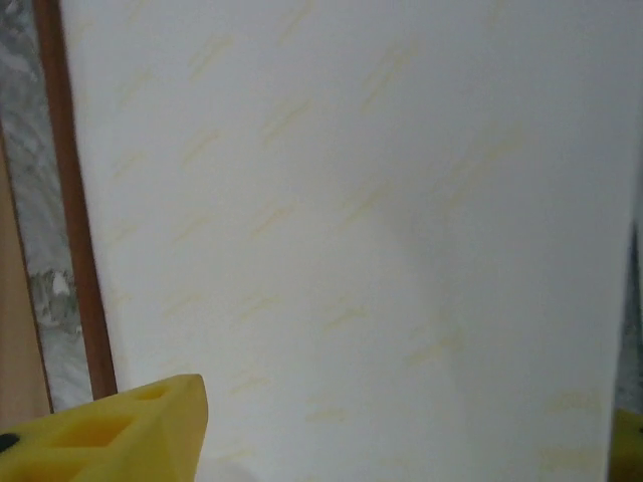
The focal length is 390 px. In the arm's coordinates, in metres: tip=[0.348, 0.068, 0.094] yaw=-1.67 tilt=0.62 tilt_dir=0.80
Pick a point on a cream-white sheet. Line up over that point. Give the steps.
Cream-white sheet: at (360, 210)
Spot straight below the gripper: (419, 314)
Error right in the image ≈ -0.024 m
Error up in the image ≈ 0.044 m
Image right, in the arm's axes = (cos(yaw), sin(yaw)) = (cos(-1.67), sin(-1.67)) = (-0.099, -0.995)
Image up, in the arm's axes = (-sin(yaw), cos(yaw)) = (0.995, -0.099)
Move = error right × image right + error up × image up = -0.024 × (-0.099, -0.995) + 0.044 × (0.995, -0.099) = (0.046, 0.020) m
Goal = tip + move = (0.348, 0.068) + (0.046, 0.020) = (0.394, 0.088) m
Length of the move = √(0.046² + 0.020²) = 0.050 m
Lined up to begin with (within 0.02 m)? 0.050 ≥ 0.02, so no
